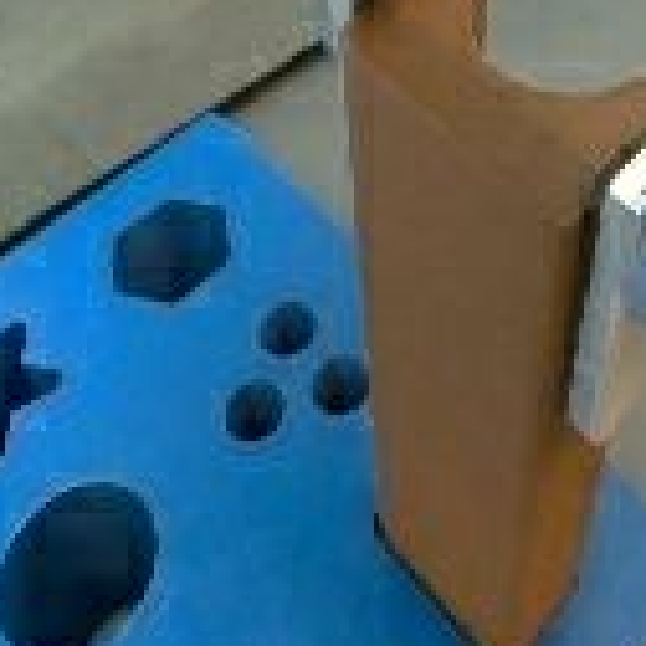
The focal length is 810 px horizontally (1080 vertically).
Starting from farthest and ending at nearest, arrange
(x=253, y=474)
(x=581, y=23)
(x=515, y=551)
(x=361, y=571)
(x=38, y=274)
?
(x=581, y=23), (x=38, y=274), (x=253, y=474), (x=361, y=571), (x=515, y=551)

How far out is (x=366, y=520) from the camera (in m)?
0.215

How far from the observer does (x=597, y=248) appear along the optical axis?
11.2 cm

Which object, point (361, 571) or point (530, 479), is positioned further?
point (361, 571)

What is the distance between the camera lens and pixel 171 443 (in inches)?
9.45

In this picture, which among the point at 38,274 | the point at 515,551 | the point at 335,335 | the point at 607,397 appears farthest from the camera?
the point at 38,274

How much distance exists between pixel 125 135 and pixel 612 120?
323 millimetres

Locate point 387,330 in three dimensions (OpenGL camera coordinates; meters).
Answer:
(0.013, -0.001, -0.159)

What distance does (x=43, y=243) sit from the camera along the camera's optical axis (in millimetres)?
299

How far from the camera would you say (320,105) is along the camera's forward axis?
416mm

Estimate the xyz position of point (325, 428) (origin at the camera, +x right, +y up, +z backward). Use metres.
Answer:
(0.001, -0.023, -0.234)

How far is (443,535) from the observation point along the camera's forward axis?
17.6cm

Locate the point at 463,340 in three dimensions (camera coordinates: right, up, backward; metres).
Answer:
(0.024, -0.002, -0.136)

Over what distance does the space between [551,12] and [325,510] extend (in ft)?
0.977

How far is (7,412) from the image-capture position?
0.286 metres

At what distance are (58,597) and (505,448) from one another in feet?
0.532

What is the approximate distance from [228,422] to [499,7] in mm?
280

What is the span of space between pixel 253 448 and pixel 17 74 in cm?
22.1

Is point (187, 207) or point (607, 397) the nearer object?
point (607, 397)

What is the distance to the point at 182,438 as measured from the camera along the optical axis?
0.241 metres

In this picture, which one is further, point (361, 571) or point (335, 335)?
point (335, 335)

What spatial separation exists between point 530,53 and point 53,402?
27.6 cm

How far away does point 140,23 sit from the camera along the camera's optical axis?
40.9 cm
